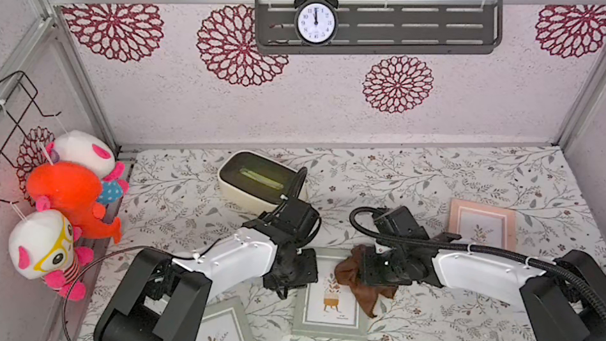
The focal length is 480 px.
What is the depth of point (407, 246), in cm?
77.0
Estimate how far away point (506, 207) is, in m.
1.112
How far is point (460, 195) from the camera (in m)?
1.141
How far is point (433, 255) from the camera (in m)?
0.693
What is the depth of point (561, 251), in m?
1.041
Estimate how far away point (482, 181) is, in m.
1.174
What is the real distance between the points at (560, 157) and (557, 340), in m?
0.845
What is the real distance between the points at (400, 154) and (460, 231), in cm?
27.3
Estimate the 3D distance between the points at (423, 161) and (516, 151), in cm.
25.0
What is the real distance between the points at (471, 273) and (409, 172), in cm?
58.1
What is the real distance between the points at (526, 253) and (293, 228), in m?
0.567
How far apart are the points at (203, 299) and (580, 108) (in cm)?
105.9
